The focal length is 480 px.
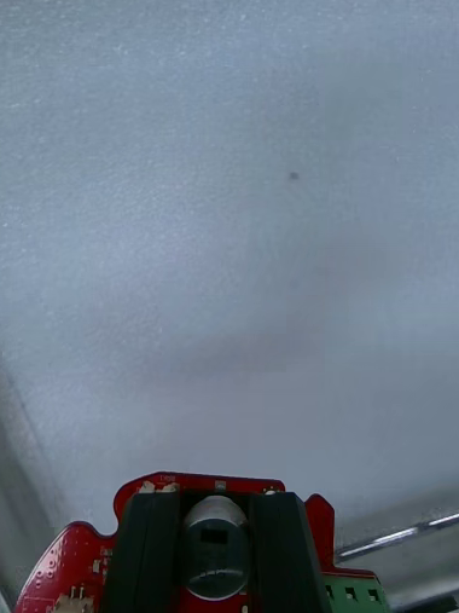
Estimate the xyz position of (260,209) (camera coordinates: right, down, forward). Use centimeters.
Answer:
(0.9, -2.9, 14.1)

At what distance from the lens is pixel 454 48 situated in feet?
0.443

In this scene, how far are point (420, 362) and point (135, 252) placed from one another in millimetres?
109

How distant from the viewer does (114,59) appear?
0.388 feet

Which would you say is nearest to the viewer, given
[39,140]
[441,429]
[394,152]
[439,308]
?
[39,140]

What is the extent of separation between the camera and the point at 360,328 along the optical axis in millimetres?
164

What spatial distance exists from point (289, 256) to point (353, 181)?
30 millimetres

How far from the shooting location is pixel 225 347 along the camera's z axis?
155mm

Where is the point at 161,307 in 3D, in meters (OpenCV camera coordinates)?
(-0.021, 0.000, 0.146)

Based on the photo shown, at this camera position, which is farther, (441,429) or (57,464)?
(441,429)

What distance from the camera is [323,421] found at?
17.5cm

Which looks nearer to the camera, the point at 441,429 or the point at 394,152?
the point at 394,152

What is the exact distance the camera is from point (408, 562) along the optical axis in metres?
0.195

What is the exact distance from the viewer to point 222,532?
97 millimetres

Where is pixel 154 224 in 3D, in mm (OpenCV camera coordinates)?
(-22, -24, 136)

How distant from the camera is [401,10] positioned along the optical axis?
128 millimetres

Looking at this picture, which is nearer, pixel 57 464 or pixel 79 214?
pixel 79 214

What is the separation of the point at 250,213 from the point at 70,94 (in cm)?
5.9

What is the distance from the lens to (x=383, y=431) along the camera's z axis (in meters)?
0.183

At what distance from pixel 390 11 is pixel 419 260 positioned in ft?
0.247

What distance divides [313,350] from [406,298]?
36 mm

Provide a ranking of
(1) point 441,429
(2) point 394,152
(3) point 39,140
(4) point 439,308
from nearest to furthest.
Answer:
(3) point 39,140 → (2) point 394,152 → (4) point 439,308 → (1) point 441,429

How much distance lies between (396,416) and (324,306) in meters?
0.057
